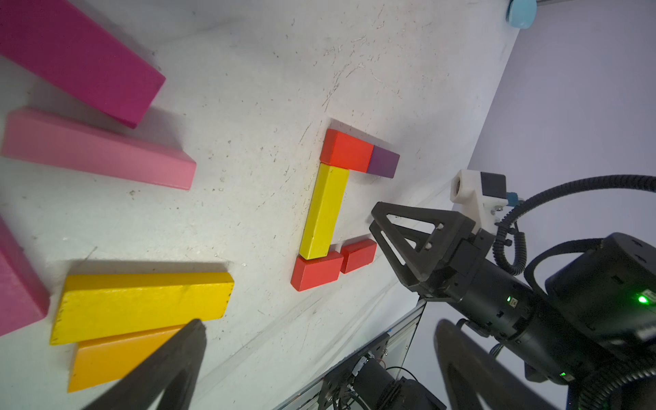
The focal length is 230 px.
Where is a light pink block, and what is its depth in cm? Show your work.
Location: (99, 152)
Endpoints: (95, 173), (104, 130)
Size in the image = sqrt((104 - 95)^2 + (173 - 130)^2) = 44 px
Physical size ≈ 1.8 cm
Distance = focal length * physical size / size in the image = 230 * 1.8 / 44 = 9.4 cm
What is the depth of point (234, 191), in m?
0.169
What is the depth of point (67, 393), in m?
0.138
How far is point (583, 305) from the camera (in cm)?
17.2
